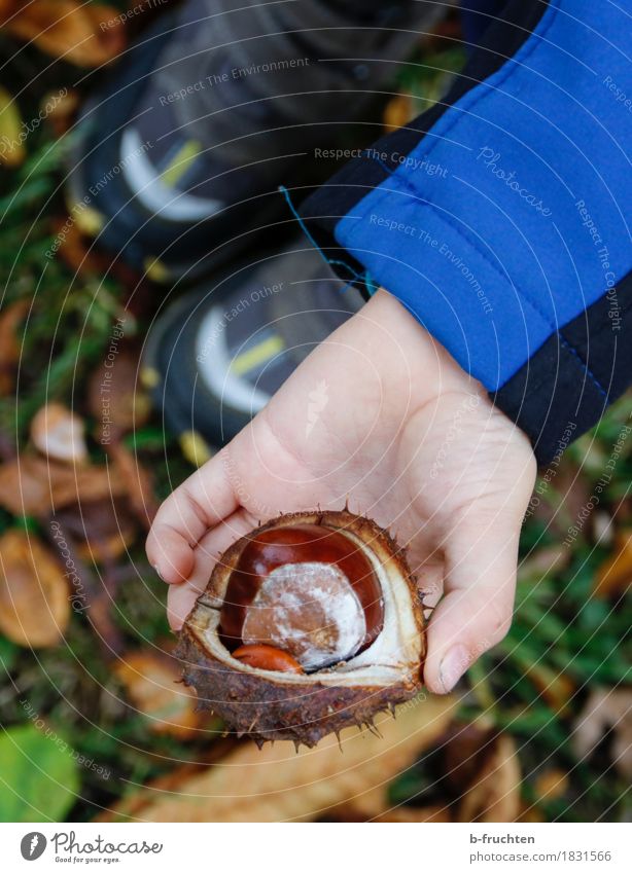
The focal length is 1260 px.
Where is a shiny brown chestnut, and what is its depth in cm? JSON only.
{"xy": [304, 596], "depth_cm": 27.7}
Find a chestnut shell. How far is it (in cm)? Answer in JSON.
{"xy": [310, 691], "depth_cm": 26.5}
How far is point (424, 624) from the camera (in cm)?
28.3
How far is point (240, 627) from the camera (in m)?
0.28
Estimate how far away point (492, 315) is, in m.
0.30
